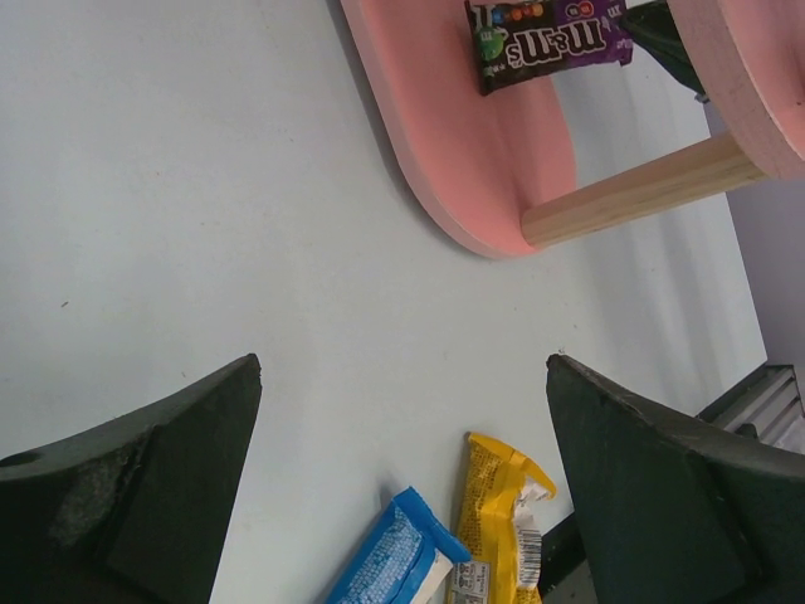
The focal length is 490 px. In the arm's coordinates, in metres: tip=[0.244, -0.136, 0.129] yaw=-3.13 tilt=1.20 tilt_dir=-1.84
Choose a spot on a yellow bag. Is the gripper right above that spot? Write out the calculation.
Yellow bag: pixel (501, 537)
Spot straight below the gripper: (259, 387)
Error right in the image: about 0.140 m
Error up in the image: about -0.084 m
Image right, in the arm's axes = (cos(yaw), sin(yaw)) = (cos(-3.13), sin(-3.13)) = (-1.000, -0.012)
Image up, in the arm's axes = (-sin(yaw), cos(yaw)) = (0.012, -1.000)
Move = error right * image right + error up * image up = 0.140 * (-1.000, -0.012) + (-0.084) * (0.012, -1.000) = (-0.141, 0.082) m
New position = tip + move = (0.244, -0.136) + (-0.141, 0.082) = (0.103, -0.054) m
Length of the move = sqrt((-0.141)^2 + 0.082^2) = 0.163 m
Lined up (within 0.02 m)? 0.163 >= 0.02, so no
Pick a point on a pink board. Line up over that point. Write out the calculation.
Pink board: pixel (482, 157)
Spot straight below the gripper: (259, 387)
Error right in the image: about 0.133 m
Error up in the image: about 0.156 m
Image right, in the arm's axes = (cos(yaw), sin(yaw)) = (cos(-3.13), sin(-3.13)) = (-1.000, -0.012)
Image up, in the arm's axes = (-sin(yaw), cos(yaw)) = (0.012, -1.000)
Move = error right * image right + error up * image up = 0.133 * (-1.000, -0.012) + 0.156 * (0.012, -1.000) = (-0.131, -0.158) m
New position = tip + move = (0.244, -0.136) + (-0.131, -0.158) = (0.113, -0.294) m
Length of the move = sqrt((-0.131)^2 + (-0.158)^2) = 0.205 m
Lined up before the move (within 0.02 m)? 0.205 >= 0.02, so no
